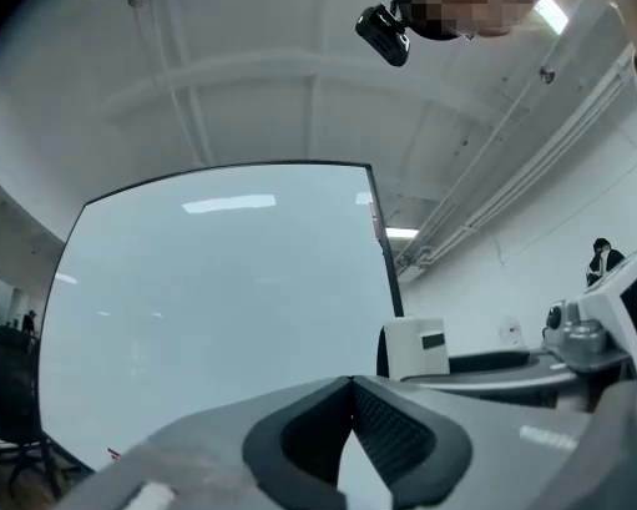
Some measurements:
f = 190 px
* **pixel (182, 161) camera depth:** 2623 mm
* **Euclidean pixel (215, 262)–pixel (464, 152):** 3782 mm
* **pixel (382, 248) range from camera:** 457 mm
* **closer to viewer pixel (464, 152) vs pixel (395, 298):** pixel (395, 298)
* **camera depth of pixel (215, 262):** 441 mm
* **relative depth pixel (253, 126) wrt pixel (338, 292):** 1978 mm
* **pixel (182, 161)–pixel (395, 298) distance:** 3636 mm
